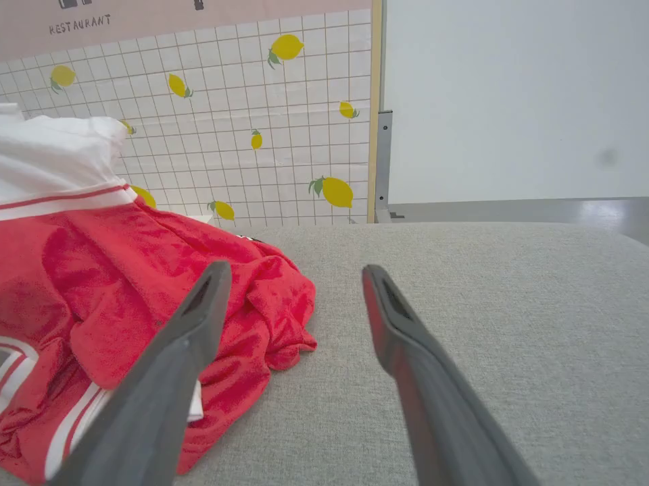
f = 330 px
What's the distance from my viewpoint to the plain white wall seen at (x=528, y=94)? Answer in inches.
38 in
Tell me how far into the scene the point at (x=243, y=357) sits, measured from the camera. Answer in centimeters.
21 cm
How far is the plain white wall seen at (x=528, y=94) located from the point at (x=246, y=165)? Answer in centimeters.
79 cm
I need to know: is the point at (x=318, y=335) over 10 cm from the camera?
yes
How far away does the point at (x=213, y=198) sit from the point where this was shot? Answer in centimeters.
95 cm
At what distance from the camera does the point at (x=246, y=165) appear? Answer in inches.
35 in
